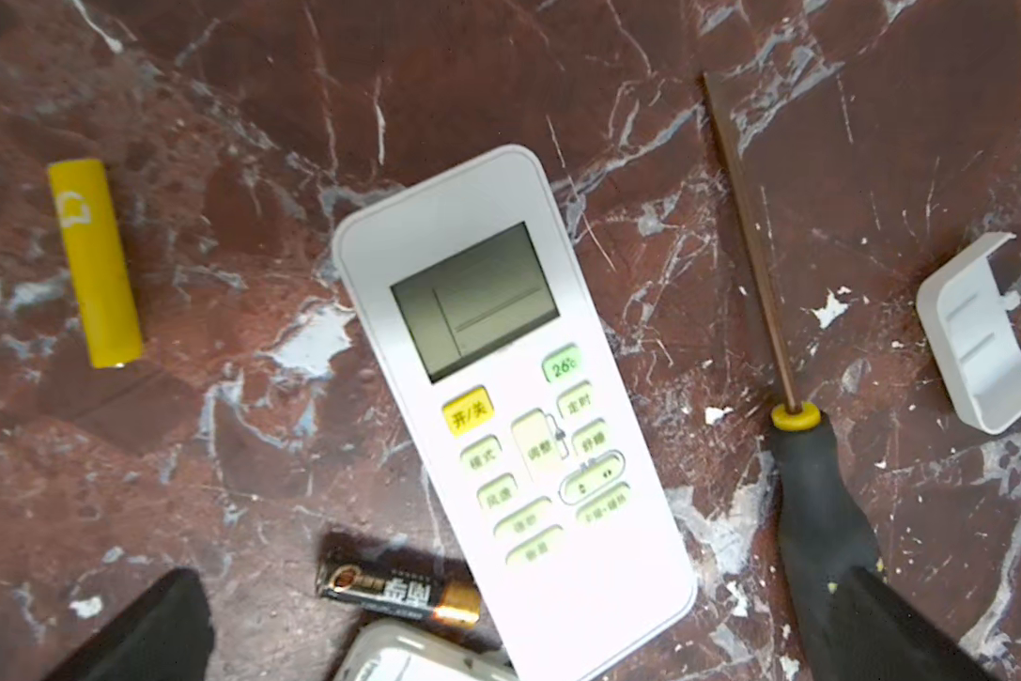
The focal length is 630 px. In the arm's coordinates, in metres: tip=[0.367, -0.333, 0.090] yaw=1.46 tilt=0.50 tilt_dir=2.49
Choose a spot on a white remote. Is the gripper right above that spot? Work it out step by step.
White remote: at (456, 259)
Spot straight below the gripper: (440, 460)
Offset right in the image ≈ 0.004 m
Offset up in the image ≈ 0.046 m
Image right, in the arm's axes = (cos(yaw), sin(yaw)) = (cos(1.46), sin(1.46)) = (0.111, 0.994)
Image up, in the arm's axes = (-sin(yaw), cos(yaw)) = (-0.994, 0.111)
Move = offset right · image right + offset up · image up = 0.004 · (0.111, 0.994) + 0.046 · (-0.994, 0.111) = (-0.045, 0.009) m
Goal = tip + move = (0.367, -0.333) + (-0.045, 0.009) = (0.322, -0.324) m
Distance to move = √((-0.045)² + 0.009²) = 0.046 m
Lined up (within 0.02 m)? 0.046 ≥ 0.02, so no
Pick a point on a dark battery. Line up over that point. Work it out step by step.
Dark battery: at (380, 588)
Spot straight below the gripper: (440, 460)
Offset right in the image ≈ -0.014 m
Offset up in the image ≈ -0.033 m
Image right, in the arm's axes = (cos(yaw), sin(yaw)) = (cos(1.46), sin(1.46)) = (0.111, 0.994)
Image up, in the arm's axes = (-sin(yaw), cos(yaw)) = (-0.994, 0.111)
Move = offset right · image right + offset up · image up = -0.014 · (0.111, 0.994) + (-0.033) · (-0.994, 0.111) = (0.031, -0.018) m
Goal = tip + move = (0.367, -0.333) + (0.031, -0.018) = (0.398, -0.351) m
Distance to move = √(0.031² + (-0.018)²) = 0.036 m
Lined up already (within 0.02 m)? 0.036 ≥ 0.02, so no
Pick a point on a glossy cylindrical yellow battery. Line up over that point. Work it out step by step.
Glossy cylindrical yellow battery: at (79, 181)
Spot straight below the gripper: (440, 460)
Offset right in the image ≈ -0.077 m
Offset up in the image ≈ 0.062 m
Image right, in the arm's axes = (cos(yaw), sin(yaw)) = (cos(1.46), sin(1.46)) = (0.111, 0.994)
Image up, in the arm's axes = (-sin(yaw), cos(yaw)) = (-0.994, 0.111)
Move = offset right · image right + offset up · image up = -0.077 · (0.111, 0.994) + 0.062 · (-0.994, 0.111) = (-0.070, -0.070) m
Goal = tip + move = (0.367, -0.333) + (-0.070, -0.070) = (0.297, -0.403) m
Distance to move = √((-0.070)² + (-0.070)²) = 0.099 m
Lined up already (within 0.02 m)? 0.099 ≥ 0.02, so no
